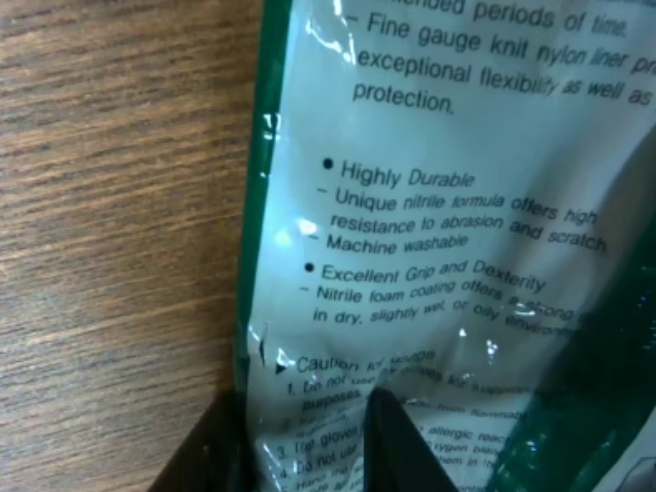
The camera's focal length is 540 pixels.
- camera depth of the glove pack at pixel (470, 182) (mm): 76
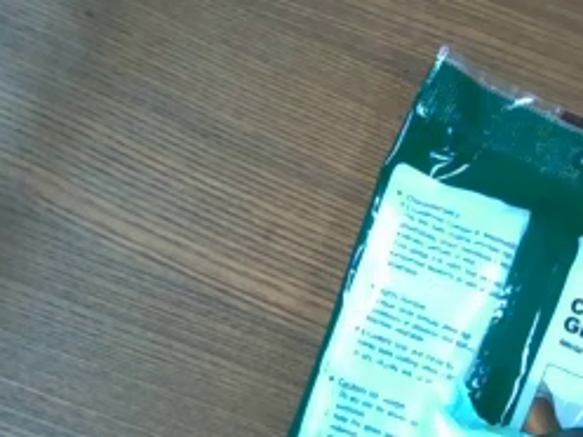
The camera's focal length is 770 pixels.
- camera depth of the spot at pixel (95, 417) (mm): 271
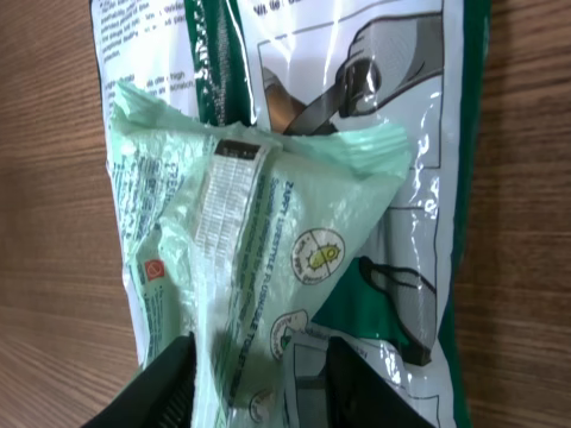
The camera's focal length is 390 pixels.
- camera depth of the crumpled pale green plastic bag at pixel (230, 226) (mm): 84
